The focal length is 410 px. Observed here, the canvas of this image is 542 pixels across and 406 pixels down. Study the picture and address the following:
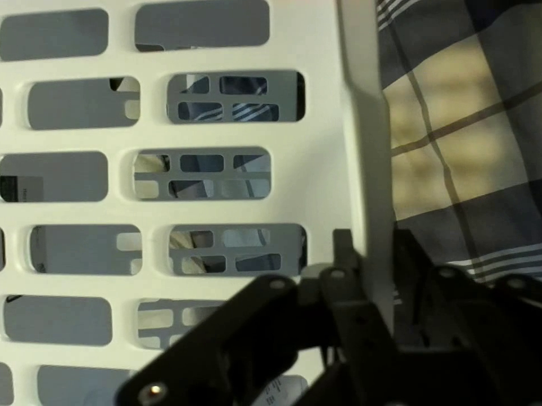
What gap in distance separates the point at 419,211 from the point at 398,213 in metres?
0.027

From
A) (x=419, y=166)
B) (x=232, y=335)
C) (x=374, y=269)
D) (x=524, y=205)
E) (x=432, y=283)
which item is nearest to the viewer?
(x=232, y=335)

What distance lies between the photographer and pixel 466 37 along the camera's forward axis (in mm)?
425

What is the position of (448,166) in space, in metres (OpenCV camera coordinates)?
(0.197, -0.040, 0.447)

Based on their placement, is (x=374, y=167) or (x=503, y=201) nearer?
(x=374, y=167)

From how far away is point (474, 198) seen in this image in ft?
1.413

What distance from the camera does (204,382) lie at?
0.287 feet

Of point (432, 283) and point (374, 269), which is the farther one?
point (374, 269)

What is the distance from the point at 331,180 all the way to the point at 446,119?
0.334 metres

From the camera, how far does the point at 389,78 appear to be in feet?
1.599

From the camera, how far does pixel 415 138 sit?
47.0 centimetres

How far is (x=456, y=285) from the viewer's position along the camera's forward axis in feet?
0.390

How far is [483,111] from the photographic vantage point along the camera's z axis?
16.50 inches

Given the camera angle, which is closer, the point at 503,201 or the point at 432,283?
the point at 432,283

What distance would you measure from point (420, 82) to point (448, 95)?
0.036m

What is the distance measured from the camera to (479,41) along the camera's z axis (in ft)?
1.363

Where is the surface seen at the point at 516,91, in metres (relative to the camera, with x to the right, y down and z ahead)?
(0.244, -0.111, 0.397)

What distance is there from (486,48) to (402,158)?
14.2cm

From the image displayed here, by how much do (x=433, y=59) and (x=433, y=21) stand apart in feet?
0.137

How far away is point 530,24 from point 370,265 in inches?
14.74

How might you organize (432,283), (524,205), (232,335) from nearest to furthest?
(232,335) → (432,283) → (524,205)

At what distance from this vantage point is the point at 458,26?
0.429 metres

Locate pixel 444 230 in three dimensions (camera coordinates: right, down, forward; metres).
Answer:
(0.195, 0.031, 0.453)
